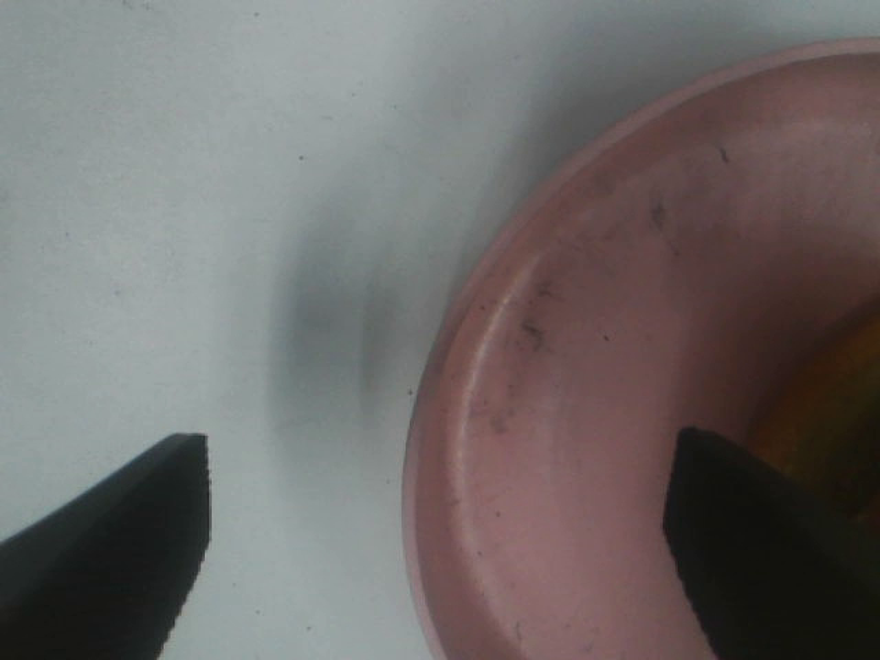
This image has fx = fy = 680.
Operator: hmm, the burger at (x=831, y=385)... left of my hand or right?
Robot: right
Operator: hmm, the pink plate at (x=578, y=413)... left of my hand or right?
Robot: right
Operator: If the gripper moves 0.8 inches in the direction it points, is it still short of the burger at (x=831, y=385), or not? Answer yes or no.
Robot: Yes
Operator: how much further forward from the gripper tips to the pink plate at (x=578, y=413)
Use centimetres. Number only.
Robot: 5.1
